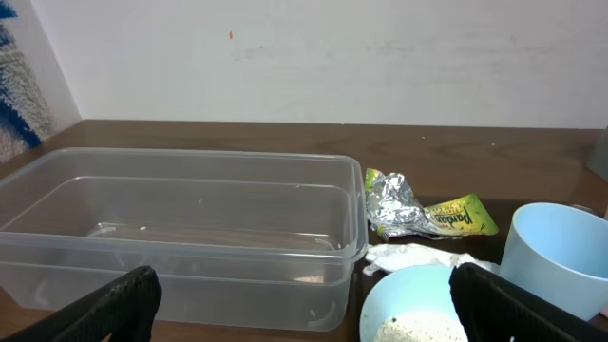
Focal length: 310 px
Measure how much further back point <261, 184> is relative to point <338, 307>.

9.0cm

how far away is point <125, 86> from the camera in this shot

62.8cm

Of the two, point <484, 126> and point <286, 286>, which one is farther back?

point <484, 126>

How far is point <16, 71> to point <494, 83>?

84.9cm

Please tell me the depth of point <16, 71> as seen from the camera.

54.2cm

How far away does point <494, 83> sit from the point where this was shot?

54.6cm

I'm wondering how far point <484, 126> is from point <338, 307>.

51.2cm

